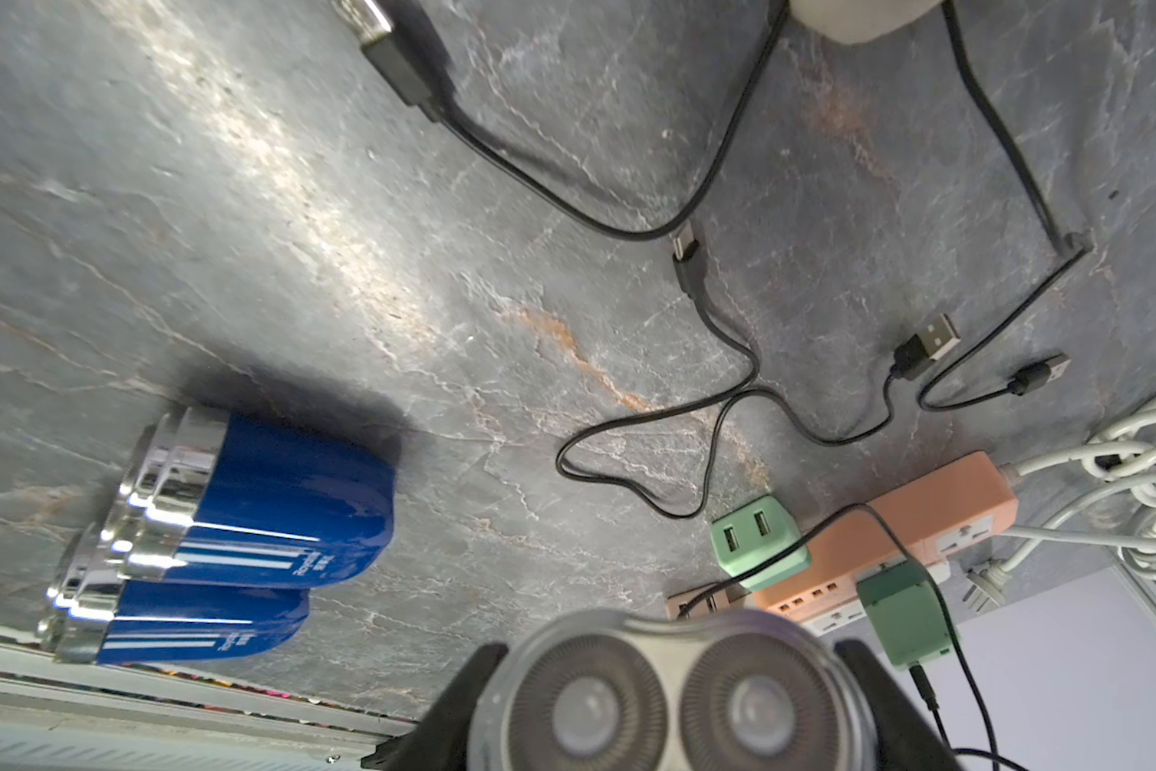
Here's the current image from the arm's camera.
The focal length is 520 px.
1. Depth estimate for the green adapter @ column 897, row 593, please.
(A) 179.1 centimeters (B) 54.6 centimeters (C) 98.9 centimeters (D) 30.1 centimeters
D
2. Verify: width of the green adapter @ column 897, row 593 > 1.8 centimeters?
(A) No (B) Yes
B
